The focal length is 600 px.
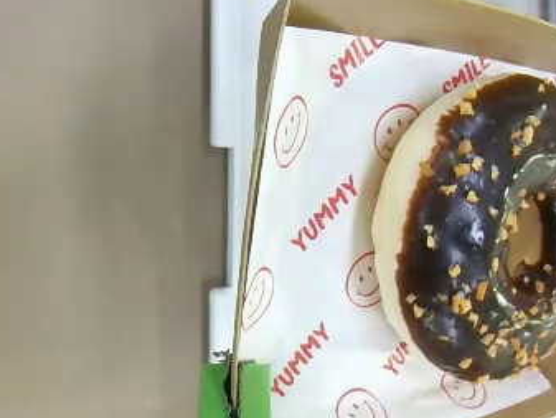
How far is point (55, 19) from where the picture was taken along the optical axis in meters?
0.361

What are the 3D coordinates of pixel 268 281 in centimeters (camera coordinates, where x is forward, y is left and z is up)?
(15.7, 0.2, -1.9)

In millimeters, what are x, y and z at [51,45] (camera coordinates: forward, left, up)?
(364, 147, 109)

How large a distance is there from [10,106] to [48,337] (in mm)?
162

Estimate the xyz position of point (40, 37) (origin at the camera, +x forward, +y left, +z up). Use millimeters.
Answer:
(359, 153, 114)

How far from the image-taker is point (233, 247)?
41.8 cm

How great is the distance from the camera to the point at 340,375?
0.171 metres

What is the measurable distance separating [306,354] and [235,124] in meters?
0.252

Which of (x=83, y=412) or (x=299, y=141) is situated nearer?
(x=299, y=141)

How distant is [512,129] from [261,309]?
82mm

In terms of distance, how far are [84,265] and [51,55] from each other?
14.4 centimetres

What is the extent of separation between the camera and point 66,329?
1.294ft

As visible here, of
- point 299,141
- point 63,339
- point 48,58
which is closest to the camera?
point 299,141

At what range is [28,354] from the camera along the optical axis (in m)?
0.385

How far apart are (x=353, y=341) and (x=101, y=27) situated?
0.965 ft

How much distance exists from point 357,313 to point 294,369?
0.080ft

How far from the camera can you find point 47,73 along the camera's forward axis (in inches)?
14.37

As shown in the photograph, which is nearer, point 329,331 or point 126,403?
point 329,331

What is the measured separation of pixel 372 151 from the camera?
0.166 m

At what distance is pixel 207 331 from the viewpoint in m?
0.438

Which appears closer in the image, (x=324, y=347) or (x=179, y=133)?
(x=324, y=347)

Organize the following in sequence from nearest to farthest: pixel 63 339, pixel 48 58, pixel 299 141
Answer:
pixel 299 141, pixel 48 58, pixel 63 339

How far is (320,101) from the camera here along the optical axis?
0.515 ft
